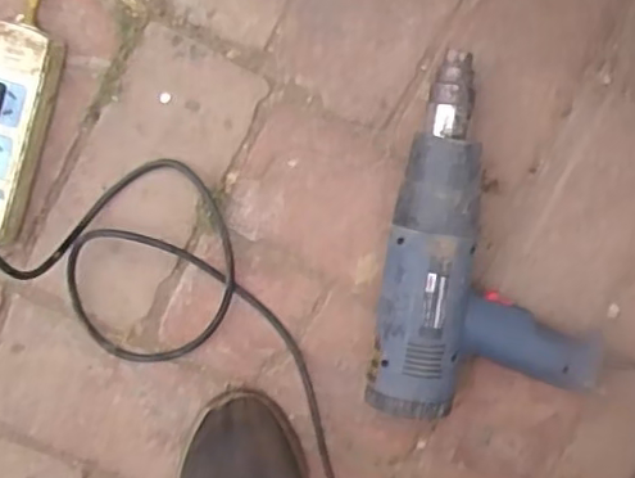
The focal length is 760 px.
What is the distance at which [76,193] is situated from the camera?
25.45 inches

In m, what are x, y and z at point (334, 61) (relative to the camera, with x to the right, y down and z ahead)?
(0.014, -0.145, 0.619)

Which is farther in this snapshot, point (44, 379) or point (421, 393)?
point (44, 379)

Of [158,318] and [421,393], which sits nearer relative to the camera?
[421,393]

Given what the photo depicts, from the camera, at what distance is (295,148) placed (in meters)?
0.630

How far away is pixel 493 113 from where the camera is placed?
2.030 feet

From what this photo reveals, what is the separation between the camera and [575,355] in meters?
0.609

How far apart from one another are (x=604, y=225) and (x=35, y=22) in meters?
0.492

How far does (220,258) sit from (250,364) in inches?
3.74

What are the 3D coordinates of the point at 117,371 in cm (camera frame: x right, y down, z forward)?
(-16.7, 11.1, 66.3)

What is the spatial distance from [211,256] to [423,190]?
0.623 feet

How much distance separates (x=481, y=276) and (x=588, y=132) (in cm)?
14.9

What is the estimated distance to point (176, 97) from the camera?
629mm

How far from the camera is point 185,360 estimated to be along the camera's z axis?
660 millimetres

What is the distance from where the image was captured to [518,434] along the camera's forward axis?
2.166 ft

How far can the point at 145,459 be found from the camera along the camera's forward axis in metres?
0.671

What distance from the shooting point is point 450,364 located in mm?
583

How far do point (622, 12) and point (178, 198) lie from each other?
0.395 m

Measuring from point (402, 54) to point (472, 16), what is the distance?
0.065 m

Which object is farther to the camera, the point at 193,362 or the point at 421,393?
the point at 193,362

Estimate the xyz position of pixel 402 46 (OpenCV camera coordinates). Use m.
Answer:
(0.069, -0.157, 0.615)
